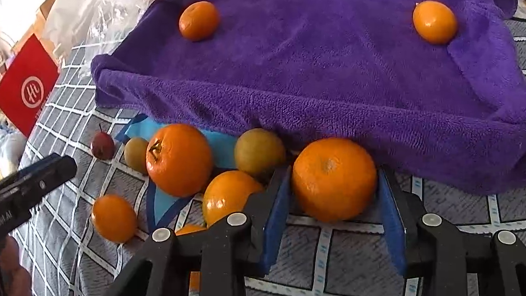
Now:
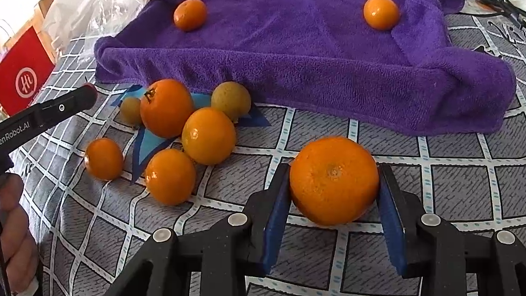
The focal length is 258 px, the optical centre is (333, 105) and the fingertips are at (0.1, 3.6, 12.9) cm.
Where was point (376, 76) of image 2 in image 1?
[455, 136]
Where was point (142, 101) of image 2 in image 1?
[148, 154]
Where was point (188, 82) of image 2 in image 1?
[203, 119]
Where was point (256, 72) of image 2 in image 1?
[293, 121]
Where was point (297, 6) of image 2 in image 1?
[327, 7]
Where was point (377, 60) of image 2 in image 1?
[439, 94]
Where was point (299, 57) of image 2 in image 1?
[354, 108]
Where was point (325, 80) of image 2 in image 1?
[389, 136]
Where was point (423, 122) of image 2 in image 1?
[497, 181]
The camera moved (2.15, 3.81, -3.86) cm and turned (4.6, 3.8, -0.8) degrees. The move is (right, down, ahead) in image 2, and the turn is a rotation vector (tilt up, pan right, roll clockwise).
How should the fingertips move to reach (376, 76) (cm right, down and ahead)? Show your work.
Same point in image 1: (455, 136)
Lens distortion: significant, but it mostly cancels in the depth
Without the rotation = (455, 136) rotated by (-4.6, -3.8, 0.8) degrees = (436, 158)
Shift in y = 158 - 76 = 82 px
Pixels from centre = 158 - 105 = 53 px
Depth = (focal length · move down - pixels from centre · move ahead) / shift = (258 · 3.81 - 53 · (-3.86)) / 82 = (982.98 - (-204.58)) / 82 = 1187.56 / 82 = 14.5 cm
Right of the camera = (x - centre x) · depth / focal length = (376 - 333) · 14.5 / 258 = 2.4 cm
Down from the camera = (y - centre y) · depth / focal length = (76 - 105) · 14.5 / 258 = -1.6 cm
From the fingertips = (right, down, depth) - fingertips = (2.4, -1.6, 14.5) - (0.1, 3.6, 12.9) = (2.3, -5.2, 1.6) cm
Is that point where the fingertips would close? no
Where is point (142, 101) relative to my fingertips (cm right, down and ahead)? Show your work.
Same point in image 1: (148, 154)
Lens distortion: too large to triangulate
Depth by eye ≈ 14.1 cm
Right of the camera ≈ -13.1 cm
Down from the camera ≈ -0.3 cm
From the fingertips = (right, down, depth) - fingertips = (-13.1, -0.3, 14.1) - (0.1, 3.6, 12.9) = (-13.2, -3.9, 1.2) cm
Is that point where the fingertips would close? no
